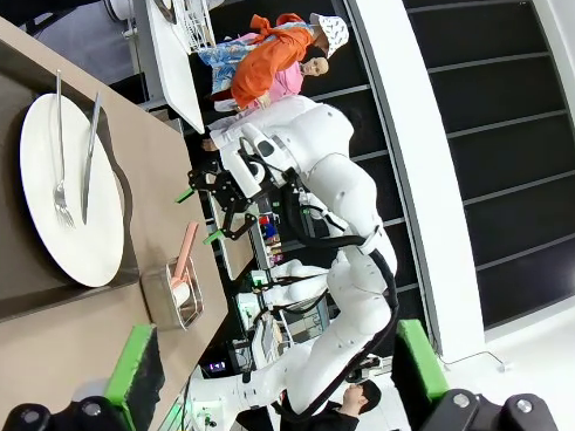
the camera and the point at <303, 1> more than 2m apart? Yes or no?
Yes.
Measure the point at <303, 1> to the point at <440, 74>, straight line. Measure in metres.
roughly 1.845m
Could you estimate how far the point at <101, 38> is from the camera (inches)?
About 108.4in from the camera.
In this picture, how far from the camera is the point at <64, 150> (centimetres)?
Somewhere near 49.8cm.
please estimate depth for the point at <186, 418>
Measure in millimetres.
That's 1059mm.
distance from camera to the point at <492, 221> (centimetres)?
The point at <492, 221> sits about 461.8cm away.
